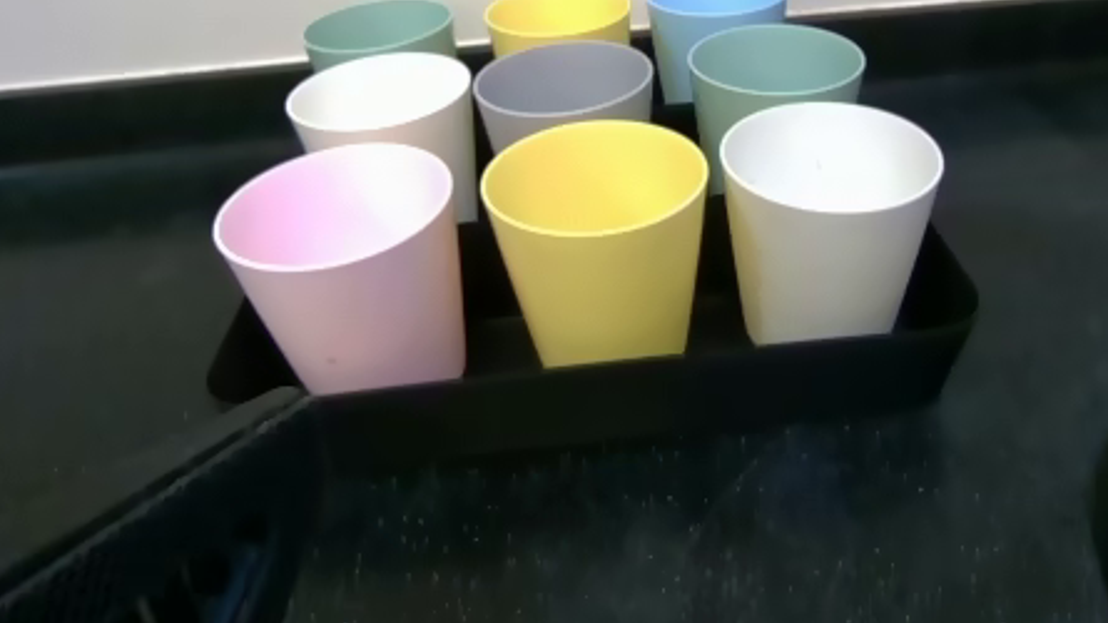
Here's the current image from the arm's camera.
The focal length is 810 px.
How wide does the hand have to open to take the yellow cup at pixel (596,183) in millimetres? Number only.
Answer:
64
Find the distance between the yellow cup at pixel (596,183) and the camera. (in millimetres) Number only.
Answer:
301
How wide should I open the fingers to get around the white cup at pixel (835,165) in millimetres? Number only.
Answer:
63
Depth reading at the white cup at pixel (835,165) in millimetres? Number only.
Answer:
302
